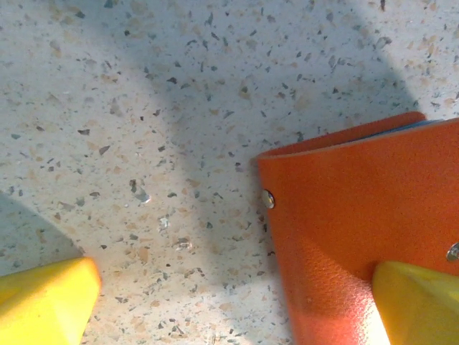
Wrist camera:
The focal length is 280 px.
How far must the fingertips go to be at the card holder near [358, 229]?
Estimated at 1.7 in.
